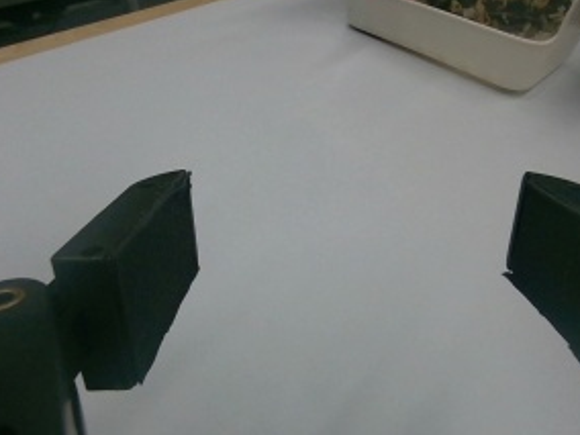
Relative to the camera, is the point at (174, 88) farther off than the point at (117, 368)? Yes or no? Yes.
What's the length of the vector from the point at (540, 47) to the point at (117, 368)? 40.1 centimetres or so.
What's the z-distance of the point at (317, 70) from the camera? Depth: 40.8 centimetres.
